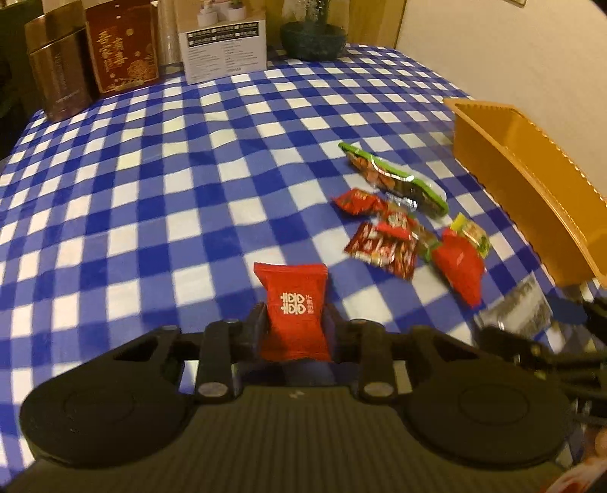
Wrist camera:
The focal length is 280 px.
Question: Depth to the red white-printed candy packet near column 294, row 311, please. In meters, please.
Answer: around 0.143m

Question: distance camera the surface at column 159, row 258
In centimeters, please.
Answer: around 19.5cm

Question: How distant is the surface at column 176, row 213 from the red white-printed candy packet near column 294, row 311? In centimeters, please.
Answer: around 13.9cm

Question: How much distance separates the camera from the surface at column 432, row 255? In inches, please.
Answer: around 7.0in

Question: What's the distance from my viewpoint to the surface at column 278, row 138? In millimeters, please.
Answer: around 290mm

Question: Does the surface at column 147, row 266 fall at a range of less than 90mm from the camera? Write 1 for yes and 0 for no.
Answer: 0

